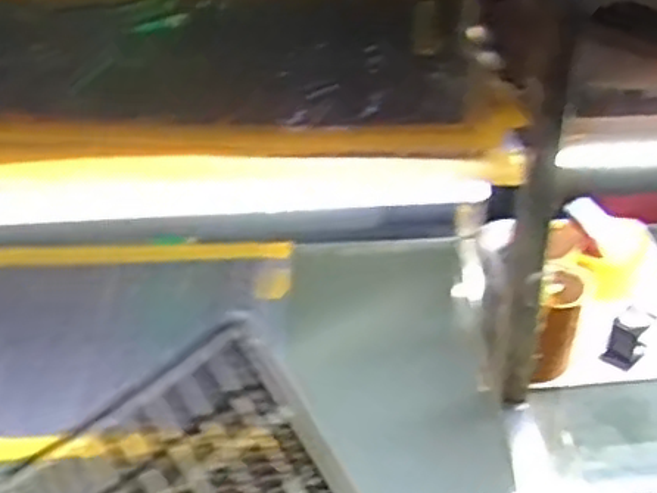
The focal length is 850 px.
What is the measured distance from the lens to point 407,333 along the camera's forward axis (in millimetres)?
1036

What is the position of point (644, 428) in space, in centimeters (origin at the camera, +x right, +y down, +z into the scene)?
(31.7, 18.3, 82.6)

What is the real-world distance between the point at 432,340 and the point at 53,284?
17.96 inches

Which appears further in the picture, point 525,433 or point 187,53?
point 187,53

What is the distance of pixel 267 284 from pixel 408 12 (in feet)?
1.181

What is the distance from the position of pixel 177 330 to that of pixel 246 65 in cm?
29.9

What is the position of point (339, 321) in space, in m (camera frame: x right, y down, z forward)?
(0.013, 0.089, 1.008)

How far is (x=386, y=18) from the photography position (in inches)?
31.87

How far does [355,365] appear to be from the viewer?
1.010m

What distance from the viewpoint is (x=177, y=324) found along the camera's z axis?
3.159 feet

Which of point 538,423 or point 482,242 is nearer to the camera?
point 538,423

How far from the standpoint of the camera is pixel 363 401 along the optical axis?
1020mm

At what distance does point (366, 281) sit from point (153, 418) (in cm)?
40.7

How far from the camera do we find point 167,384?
26.36 inches

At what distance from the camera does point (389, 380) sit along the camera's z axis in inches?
39.73

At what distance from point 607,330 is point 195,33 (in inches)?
20.79

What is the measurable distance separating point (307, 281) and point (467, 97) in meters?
0.353

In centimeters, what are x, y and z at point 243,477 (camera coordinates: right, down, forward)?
(-6.4, 17.5, 63.9)

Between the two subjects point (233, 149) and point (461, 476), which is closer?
point (233, 149)

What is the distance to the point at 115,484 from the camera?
26.02 inches

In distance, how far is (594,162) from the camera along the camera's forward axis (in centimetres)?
74.3

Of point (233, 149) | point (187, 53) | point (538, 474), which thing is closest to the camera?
point (233, 149)

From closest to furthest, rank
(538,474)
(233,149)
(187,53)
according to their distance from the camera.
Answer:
1. (233,149)
2. (538,474)
3. (187,53)
